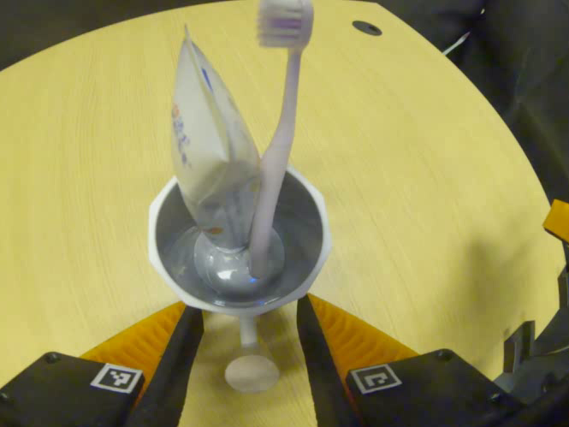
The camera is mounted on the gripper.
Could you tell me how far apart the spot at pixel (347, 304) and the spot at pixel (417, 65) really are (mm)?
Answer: I get 411mm.
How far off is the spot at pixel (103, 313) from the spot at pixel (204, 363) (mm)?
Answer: I'd say 94mm.
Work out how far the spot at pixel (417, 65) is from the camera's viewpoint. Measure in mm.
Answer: The depth is 342mm.
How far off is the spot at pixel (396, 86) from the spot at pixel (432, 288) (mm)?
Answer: Close to 286mm.
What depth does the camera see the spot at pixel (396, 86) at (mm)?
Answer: The depth is 309mm.
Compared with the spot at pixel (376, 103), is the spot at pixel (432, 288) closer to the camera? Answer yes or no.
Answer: yes
